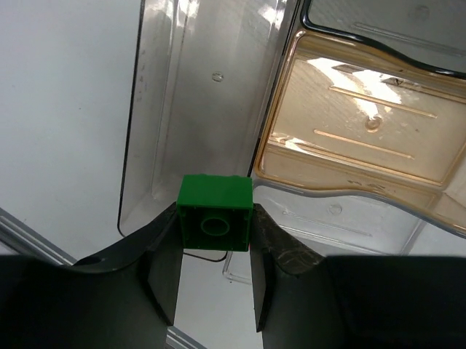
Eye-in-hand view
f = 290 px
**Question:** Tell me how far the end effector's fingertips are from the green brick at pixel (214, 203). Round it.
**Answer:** roughly 2 centimetres

